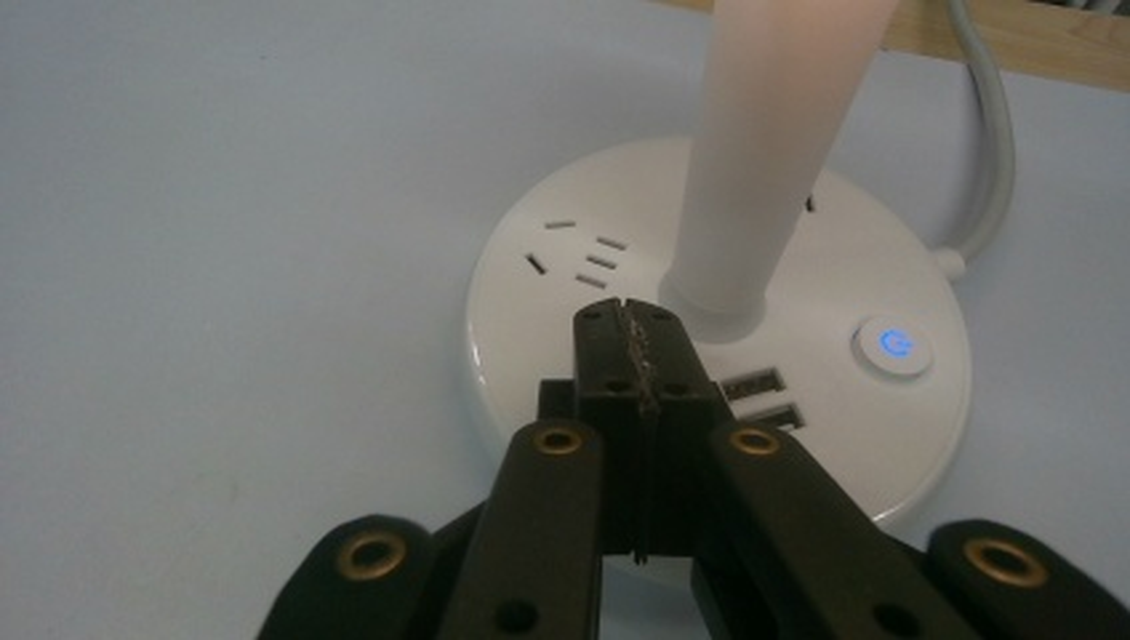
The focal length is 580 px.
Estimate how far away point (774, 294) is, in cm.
13.5
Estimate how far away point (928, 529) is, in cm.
13.6
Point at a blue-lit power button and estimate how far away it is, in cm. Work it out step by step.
Location: (891, 350)
Edges: (856, 334), (931, 359)
Apparent size = √((931 − 856)² + (359 − 334)²) = 79 px
Actual size ≈ 1.6 cm
Distance from the camera = focal length × actual size / apparent size = 580 × 1.6 / 79 = 11.7 cm
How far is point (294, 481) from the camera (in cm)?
14.5
